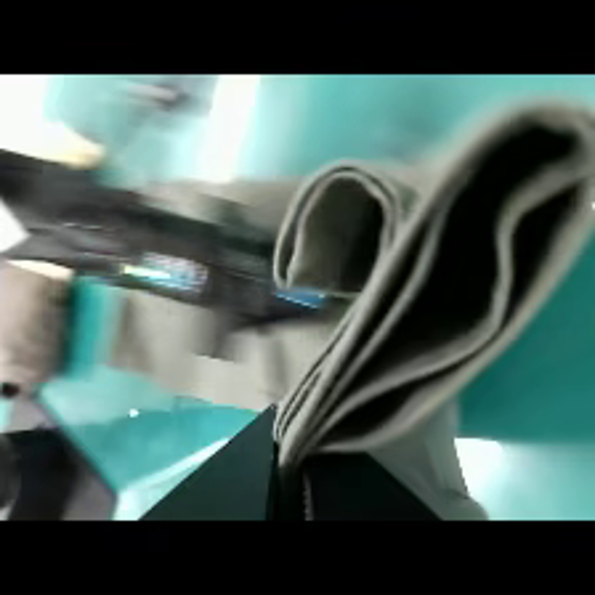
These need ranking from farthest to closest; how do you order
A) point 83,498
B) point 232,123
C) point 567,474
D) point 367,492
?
point 83,498 > point 232,123 > point 567,474 > point 367,492

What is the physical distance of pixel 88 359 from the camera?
69.2 centimetres

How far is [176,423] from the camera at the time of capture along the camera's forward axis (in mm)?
581

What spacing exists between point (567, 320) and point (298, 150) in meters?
0.230

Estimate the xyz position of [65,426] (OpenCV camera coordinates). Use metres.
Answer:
(-0.233, 0.116, 0.735)

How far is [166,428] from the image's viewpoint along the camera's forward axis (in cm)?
59.3

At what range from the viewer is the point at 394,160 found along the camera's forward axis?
1.325 ft

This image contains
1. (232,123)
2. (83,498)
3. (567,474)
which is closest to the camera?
(567,474)

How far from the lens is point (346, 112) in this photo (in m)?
0.433

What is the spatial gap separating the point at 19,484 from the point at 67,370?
144 mm

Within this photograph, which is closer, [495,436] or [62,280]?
[495,436]

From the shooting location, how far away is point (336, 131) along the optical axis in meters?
0.439

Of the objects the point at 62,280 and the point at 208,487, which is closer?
the point at 208,487

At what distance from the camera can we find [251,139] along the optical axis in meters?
0.498

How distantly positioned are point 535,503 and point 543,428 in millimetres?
44

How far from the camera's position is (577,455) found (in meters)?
0.335

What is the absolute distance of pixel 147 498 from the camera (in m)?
0.620

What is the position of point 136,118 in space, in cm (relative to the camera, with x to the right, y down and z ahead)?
(-12.0, -21.0, 60.3)

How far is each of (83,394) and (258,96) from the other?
1.294 feet

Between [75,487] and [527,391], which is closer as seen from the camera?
[527,391]

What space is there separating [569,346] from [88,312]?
0.509 meters

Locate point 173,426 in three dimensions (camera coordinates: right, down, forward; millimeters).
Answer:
(-81, 92, 584)

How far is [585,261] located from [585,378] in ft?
0.208
